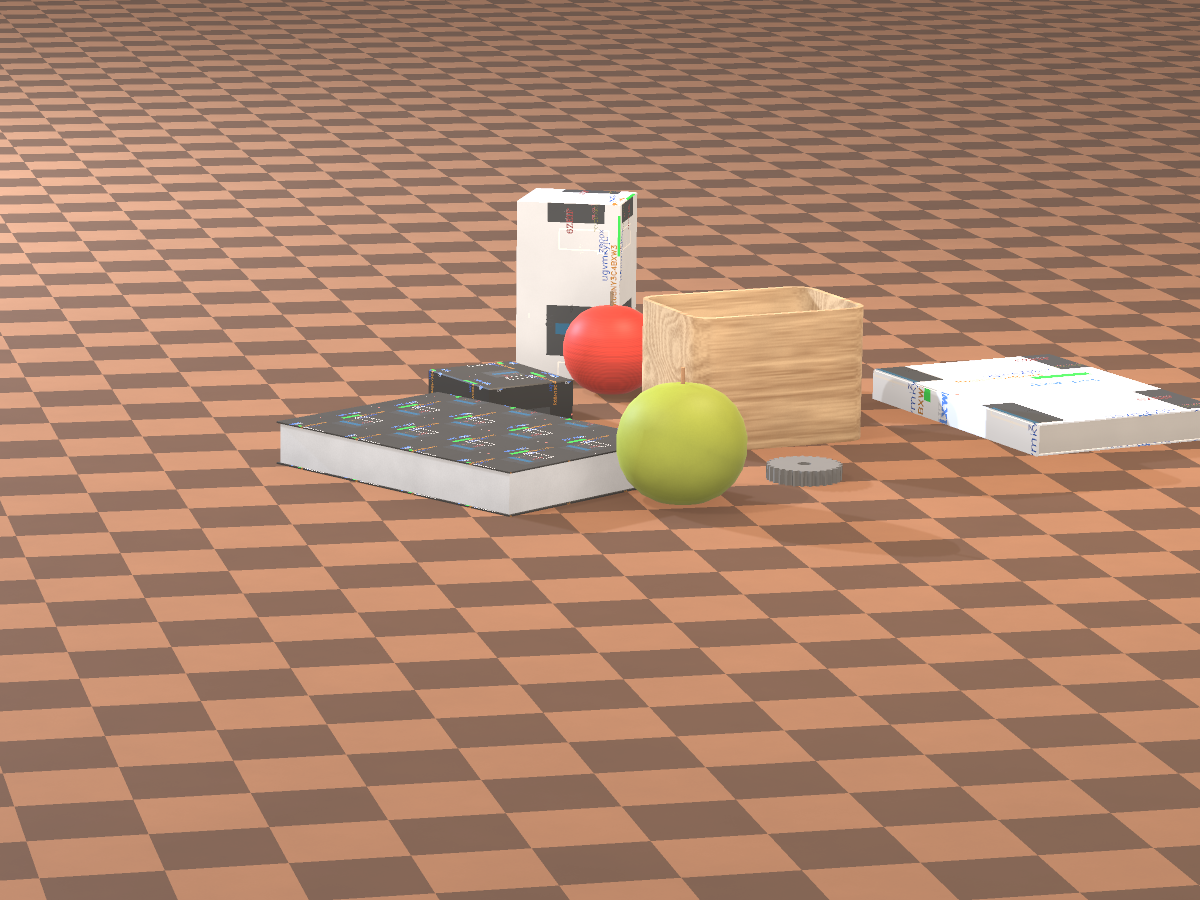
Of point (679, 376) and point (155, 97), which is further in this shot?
point (155, 97)

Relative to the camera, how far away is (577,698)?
209.1 cm

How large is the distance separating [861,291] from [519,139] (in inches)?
36.99

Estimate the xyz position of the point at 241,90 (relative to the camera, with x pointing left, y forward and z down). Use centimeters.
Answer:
(39.5, 454.9, -39.6)

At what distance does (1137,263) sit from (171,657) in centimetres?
148.3

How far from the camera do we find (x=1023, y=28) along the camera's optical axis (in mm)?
5280

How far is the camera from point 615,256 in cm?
289.8

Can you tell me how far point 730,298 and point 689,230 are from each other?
83.9 cm

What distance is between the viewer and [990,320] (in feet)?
10.433

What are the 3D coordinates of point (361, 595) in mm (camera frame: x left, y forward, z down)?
(133, 2297, 81)

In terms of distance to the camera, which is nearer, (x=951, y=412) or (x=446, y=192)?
(x=951, y=412)

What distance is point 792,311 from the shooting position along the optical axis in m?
2.790

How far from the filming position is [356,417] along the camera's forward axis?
8.678 feet

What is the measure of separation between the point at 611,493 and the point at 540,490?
62 millimetres

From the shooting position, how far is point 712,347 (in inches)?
105.09

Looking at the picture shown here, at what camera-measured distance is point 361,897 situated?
1.772 meters

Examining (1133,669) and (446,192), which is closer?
(1133,669)

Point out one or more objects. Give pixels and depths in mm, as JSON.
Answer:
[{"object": "gear", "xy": [804, 471], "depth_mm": 2586}]
